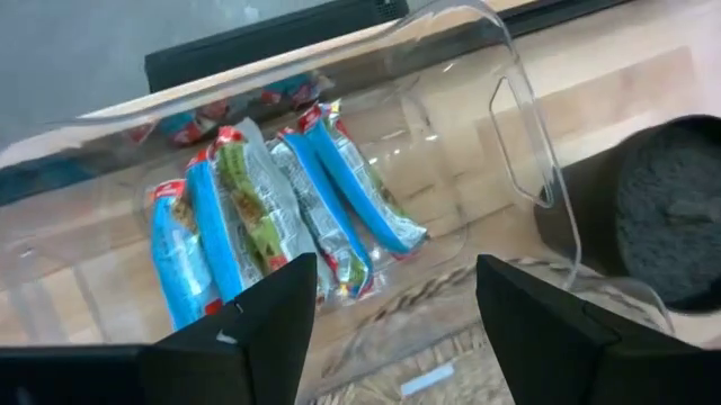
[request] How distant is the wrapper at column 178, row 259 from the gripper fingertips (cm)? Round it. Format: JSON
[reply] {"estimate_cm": 18}
